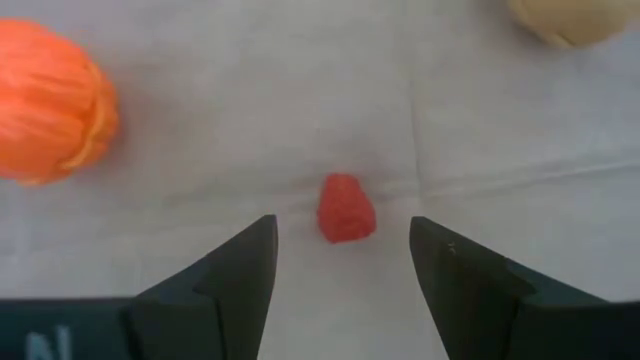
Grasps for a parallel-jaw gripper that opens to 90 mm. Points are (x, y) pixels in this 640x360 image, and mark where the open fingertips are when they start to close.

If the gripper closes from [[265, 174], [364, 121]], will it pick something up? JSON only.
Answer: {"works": false, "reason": "misses"}

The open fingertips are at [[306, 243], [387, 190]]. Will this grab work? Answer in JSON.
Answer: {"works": true}

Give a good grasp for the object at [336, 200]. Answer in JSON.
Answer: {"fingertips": [[284, 218], [409, 209]]}

